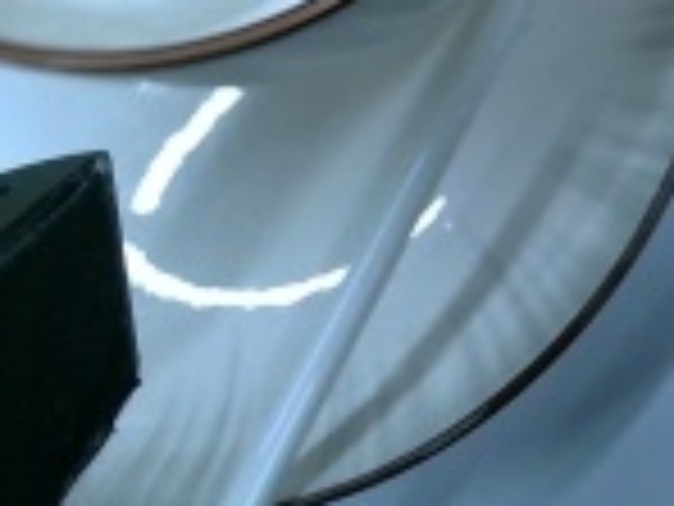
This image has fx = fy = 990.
What's the distance to the chopstick at [421, 207] from the camera position? (in millimetres)
172 millimeters

How far is the plate at [580, 184] from me, looking through this camera? (in millimetres)
152 millimeters

So how far is the plate at [580, 184] from the chopstick at [421, 207]? (in millimetres)
31 millimeters

I'd like to know the distance between the surface at [161, 357] and the surface at [553, 462]. (in millimetres)
72 millimeters

